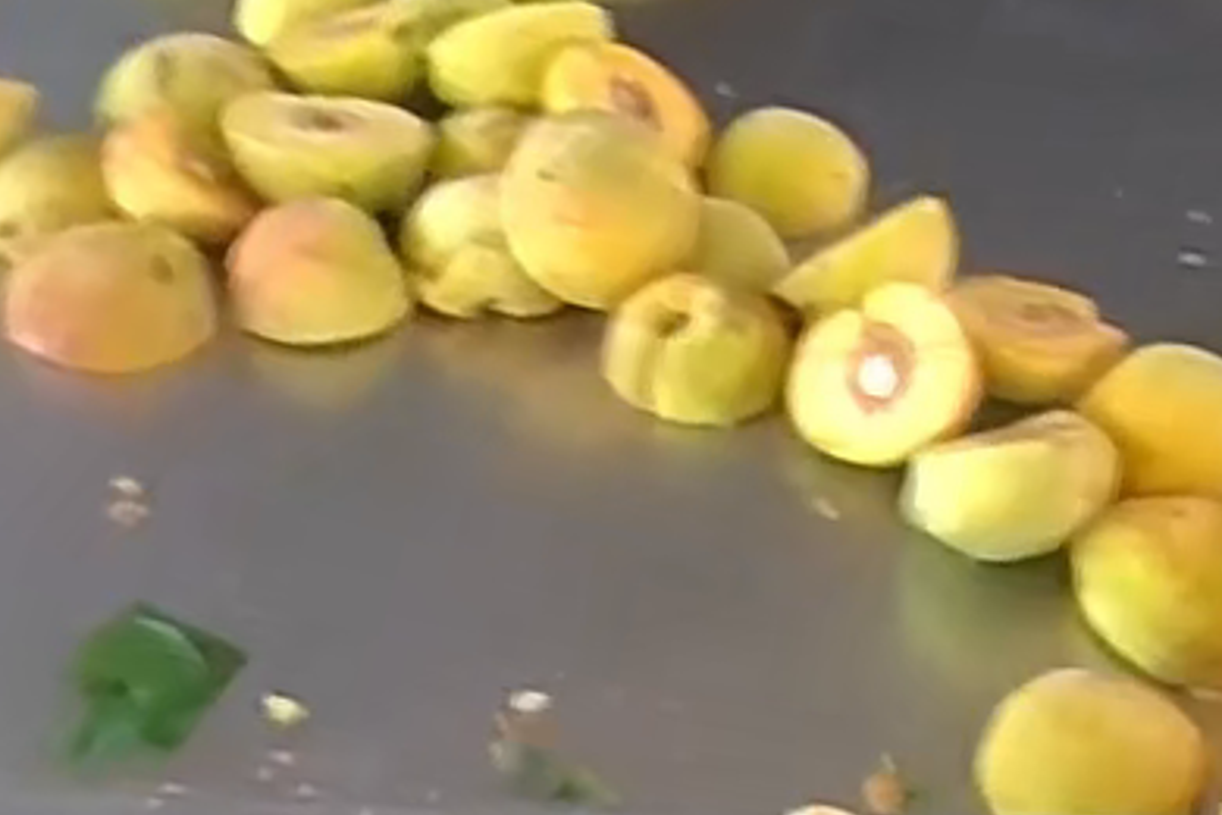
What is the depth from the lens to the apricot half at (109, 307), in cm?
55.9
